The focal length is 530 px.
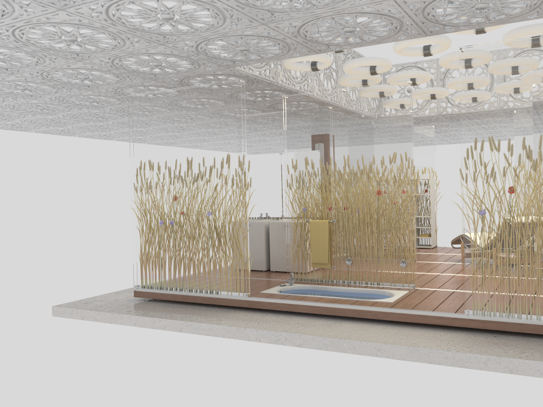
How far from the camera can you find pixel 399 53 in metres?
6.86

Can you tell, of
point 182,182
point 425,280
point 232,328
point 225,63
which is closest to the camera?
point 232,328

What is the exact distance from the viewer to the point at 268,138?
906cm

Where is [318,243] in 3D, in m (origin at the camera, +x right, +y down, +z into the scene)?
(0.63, 0.54, 7.19)

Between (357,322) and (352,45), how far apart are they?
296 centimetres

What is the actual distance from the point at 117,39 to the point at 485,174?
381cm

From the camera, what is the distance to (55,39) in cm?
529

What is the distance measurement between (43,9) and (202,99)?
2.46m

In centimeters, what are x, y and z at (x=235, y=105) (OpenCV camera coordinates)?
(-43, -118, 640)

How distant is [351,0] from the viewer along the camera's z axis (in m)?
4.34

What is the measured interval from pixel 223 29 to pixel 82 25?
1273mm

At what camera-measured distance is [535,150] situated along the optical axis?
190 inches

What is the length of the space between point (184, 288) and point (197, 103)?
92.4 inches

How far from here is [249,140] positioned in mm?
9249

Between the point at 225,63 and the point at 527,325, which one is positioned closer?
the point at 527,325

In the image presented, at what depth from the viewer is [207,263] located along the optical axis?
6.67 metres

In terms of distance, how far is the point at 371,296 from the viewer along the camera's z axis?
644 centimetres

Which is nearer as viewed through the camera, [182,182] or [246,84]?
[182,182]

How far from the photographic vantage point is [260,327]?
562cm

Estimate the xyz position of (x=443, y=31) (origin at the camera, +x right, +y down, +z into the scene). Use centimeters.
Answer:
(169, -170, 521)

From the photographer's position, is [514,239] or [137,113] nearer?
[514,239]

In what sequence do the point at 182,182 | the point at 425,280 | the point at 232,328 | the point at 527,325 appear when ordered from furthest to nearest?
the point at 425,280 → the point at 182,182 → the point at 232,328 → the point at 527,325

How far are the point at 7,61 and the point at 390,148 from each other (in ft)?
15.1
